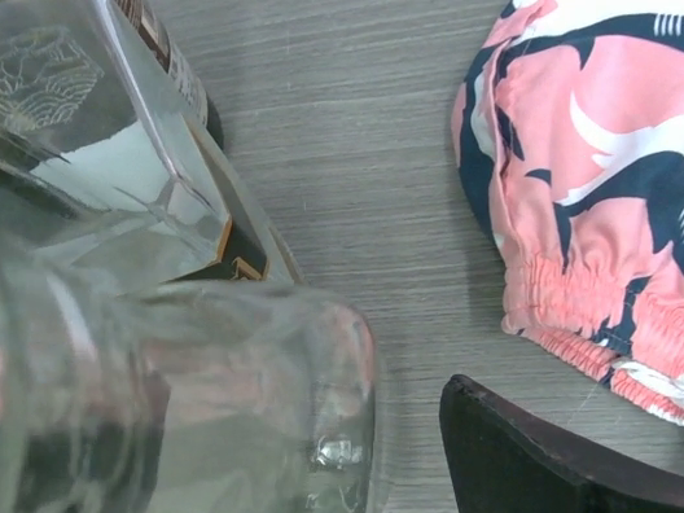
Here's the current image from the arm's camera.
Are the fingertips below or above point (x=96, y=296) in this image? In the image, the fingertips are below point (x=96, y=296).
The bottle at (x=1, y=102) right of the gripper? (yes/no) No.
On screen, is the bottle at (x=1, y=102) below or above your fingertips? In the photo, the bottle at (x=1, y=102) is above the fingertips.
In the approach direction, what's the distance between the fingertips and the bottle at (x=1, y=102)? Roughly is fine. 1 centimeter.
